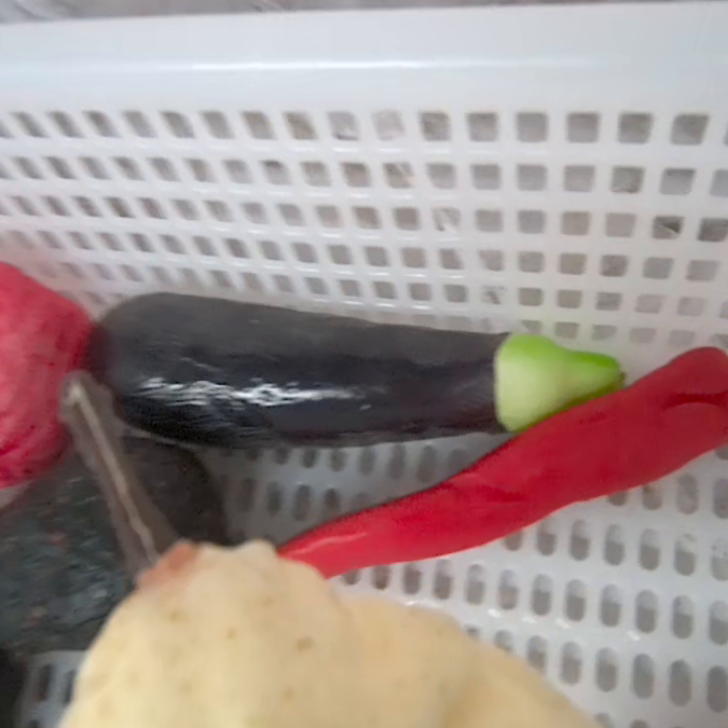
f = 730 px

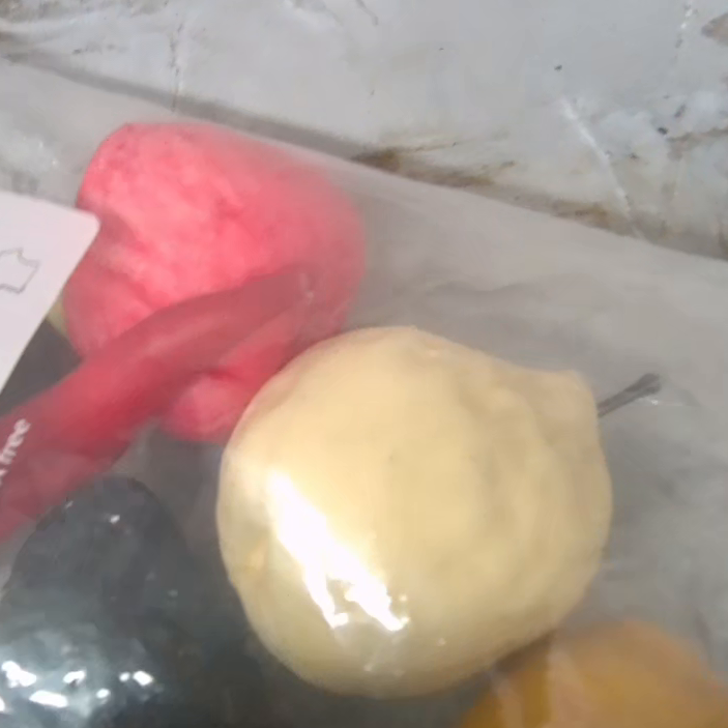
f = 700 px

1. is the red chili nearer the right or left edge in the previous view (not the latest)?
Right.
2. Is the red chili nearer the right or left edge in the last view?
Left.
